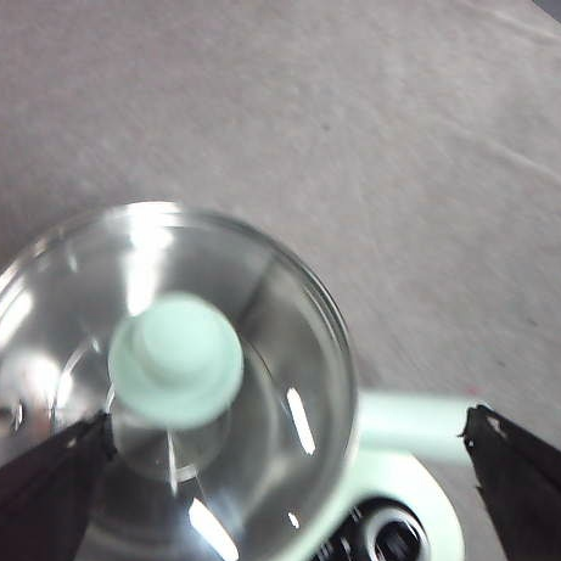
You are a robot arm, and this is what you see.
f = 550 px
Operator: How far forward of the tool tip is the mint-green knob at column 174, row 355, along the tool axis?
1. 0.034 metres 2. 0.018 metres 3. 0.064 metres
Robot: 3
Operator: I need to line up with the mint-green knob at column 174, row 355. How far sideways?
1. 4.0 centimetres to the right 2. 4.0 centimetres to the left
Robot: 2
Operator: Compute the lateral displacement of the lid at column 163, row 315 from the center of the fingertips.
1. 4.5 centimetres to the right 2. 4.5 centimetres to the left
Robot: 2
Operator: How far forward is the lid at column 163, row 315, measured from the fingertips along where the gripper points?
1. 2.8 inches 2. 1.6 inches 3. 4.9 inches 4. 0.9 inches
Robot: 1
